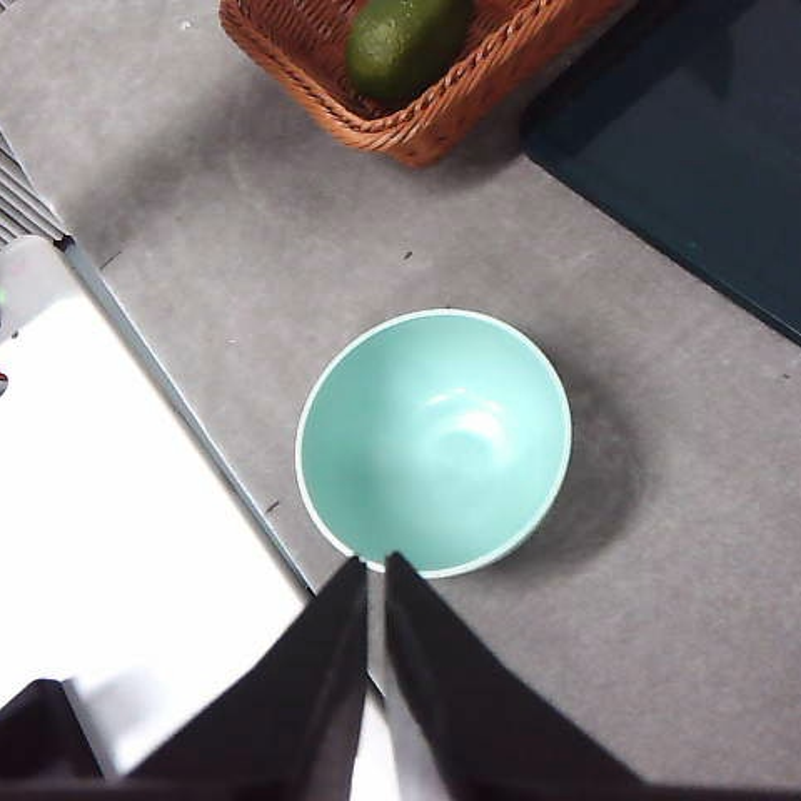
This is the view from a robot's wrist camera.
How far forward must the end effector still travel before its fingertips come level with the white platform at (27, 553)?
roughly 0.268 meters
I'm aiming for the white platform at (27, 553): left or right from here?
left
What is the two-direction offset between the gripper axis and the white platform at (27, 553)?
left 0.198 meters, down 0.168 meters
